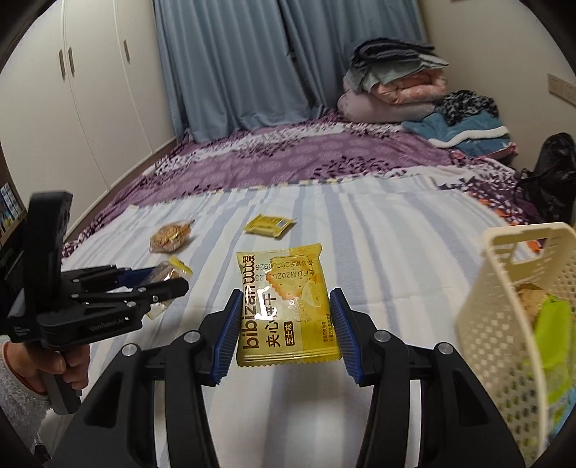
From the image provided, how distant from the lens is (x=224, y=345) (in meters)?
0.076

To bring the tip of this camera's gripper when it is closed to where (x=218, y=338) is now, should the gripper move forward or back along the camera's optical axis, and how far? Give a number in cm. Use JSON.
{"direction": "back", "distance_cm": 5.4}

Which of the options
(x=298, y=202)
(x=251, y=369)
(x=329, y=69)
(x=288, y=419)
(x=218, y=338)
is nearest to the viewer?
(x=218, y=338)

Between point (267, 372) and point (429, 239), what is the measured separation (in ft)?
0.901

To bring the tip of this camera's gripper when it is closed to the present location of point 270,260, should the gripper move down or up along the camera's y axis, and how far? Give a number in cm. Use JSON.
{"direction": "up", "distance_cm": 2.3}

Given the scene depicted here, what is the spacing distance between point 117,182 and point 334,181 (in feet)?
3.485

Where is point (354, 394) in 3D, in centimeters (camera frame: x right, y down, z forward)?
(5.8, 13.5, 14.9)

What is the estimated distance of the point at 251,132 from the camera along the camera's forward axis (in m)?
1.292

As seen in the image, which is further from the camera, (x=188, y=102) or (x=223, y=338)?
(x=188, y=102)

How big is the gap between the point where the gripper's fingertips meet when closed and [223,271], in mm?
201

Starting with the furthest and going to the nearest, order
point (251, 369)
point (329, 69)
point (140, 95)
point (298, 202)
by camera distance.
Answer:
point (329, 69) → point (140, 95) → point (298, 202) → point (251, 369)

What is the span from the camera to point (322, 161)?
771 mm

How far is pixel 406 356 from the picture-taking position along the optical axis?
60 mm

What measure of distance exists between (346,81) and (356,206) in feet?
3.928

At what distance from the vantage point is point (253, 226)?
378 millimetres

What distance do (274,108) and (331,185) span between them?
0.985 metres

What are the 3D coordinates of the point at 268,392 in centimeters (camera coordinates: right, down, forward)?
(-1.7, 13.9, 16.4)

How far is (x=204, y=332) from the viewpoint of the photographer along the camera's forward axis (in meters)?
0.079

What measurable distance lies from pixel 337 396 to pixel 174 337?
0.196m

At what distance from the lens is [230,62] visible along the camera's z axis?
1.062 m

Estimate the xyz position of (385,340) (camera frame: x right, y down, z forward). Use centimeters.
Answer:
(3.6, 3.8, 7.0)

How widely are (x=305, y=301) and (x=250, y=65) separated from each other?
4.985 feet

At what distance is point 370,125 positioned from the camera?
1.029 meters

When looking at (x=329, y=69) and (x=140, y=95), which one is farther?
(x=329, y=69)

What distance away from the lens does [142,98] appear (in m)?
0.950

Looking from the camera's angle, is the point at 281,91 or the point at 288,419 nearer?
the point at 288,419

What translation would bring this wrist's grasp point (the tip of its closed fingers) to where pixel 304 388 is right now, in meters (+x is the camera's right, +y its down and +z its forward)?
(0.014, 0.097, 0.034)
